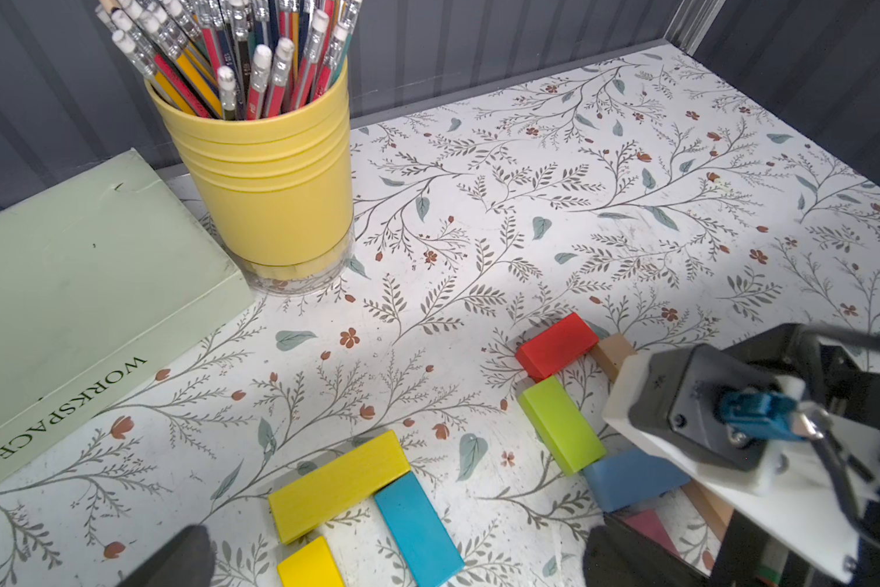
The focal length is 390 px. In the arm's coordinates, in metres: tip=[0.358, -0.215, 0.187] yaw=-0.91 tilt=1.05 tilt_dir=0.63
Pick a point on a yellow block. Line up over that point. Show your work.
Yellow block: at (335, 487)
Where the gripper would land: (381, 575)
Offset right in the image ≈ -0.031 m
Offset up in the image ≈ 0.045 m
Image right, in the arm's axes = (cos(yaw), sin(yaw)) = (cos(-0.91), sin(-0.91)) = (0.614, -0.790)
Image up, in the arm's axes = (-sin(yaw), cos(yaw)) = (0.790, 0.614)
Move = offset right × image right + offset up × image up = -0.031 × (0.614, -0.790) + 0.045 × (0.790, 0.614) = (0.017, 0.052) m
Goal = tip + move = (0.358, -0.215) + (0.017, 0.052) = (0.375, -0.163) m
Length of the move = √(0.017² + 0.052²) = 0.055 m
Lined up before the move (within 0.02 m)? 0.055 ≥ 0.02, so no
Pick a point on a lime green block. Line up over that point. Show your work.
Lime green block: at (565, 431)
Where the gripper would land: (381, 575)
Offset right in the image ≈ 0.127 m
Offset up in the image ≈ 0.080 m
Image right, in the arm's axes = (cos(yaw), sin(yaw)) = (cos(-0.91), sin(-0.91)) = (0.614, -0.790)
Image up, in the arm's axes = (-sin(yaw), cos(yaw)) = (0.790, 0.614)
Move = offset right × image right + offset up × image up = 0.127 × (0.614, -0.790) + 0.080 × (0.790, 0.614) = (0.141, -0.051) m
Goal = tip + move = (0.358, -0.215) + (0.141, -0.051) = (0.499, -0.266) m
Length of the move = √(0.141² + (-0.051)²) = 0.150 m
Lined up before the move (within 0.02 m)? 0.150 ≥ 0.02, so no
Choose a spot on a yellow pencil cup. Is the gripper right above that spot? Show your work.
Yellow pencil cup: at (269, 168)
Where the gripper would land: (381, 575)
Offset right in the image ≈ -0.071 m
Offset up in the image ≈ 0.183 m
Image right, in the arm's axes = (cos(yaw), sin(yaw)) = (cos(-0.91), sin(-0.91)) = (0.614, -0.790)
Image up, in the arm's axes = (-sin(yaw), cos(yaw)) = (0.790, 0.614)
Move = offset right × image right + offset up × image up = -0.071 × (0.614, -0.790) + 0.183 × (0.790, 0.614) = (0.101, 0.168) m
Goal = tip + move = (0.358, -0.215) + (0.101, 0.168) = (0.459, -0.047) m
Length of the move = √(0.101² + 0.168²) = 0.196 m
Lined up (within 0.02 m)? 0.196 ≥ 0.02, so no
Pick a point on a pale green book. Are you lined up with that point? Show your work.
Pale green book: at (6, 331)
Where the gripper would land: (381, 575)
Offset right in the image ≈ -0.260 m
Offset up in the image ≈ 0.133 m
Image right, in the arm's axes = (cos(yaw), sin(yaw)) = (cos(-0.91), sin(-0.91)) = (0.614, -0.790)
Image up, in the arm's axes = (-sin(yaw), cos(yaw)) = (0.790, 0.614)
Move = offset right × image right + offset up × image up = -0.260 × (0.614, -0.790) + 0.133 × (0.790, 0.614) = (-0.055, 0.287) m
Goal = tip + move = (0.358, -0.215) + (-0.055, 0.287) = (0.303, 0.072) m
Length of the move = √((-0.055)² + 0.287²) = 0.292 m
Lined up (within 0.02 m)? 0.292 ≥ 0.02, so no
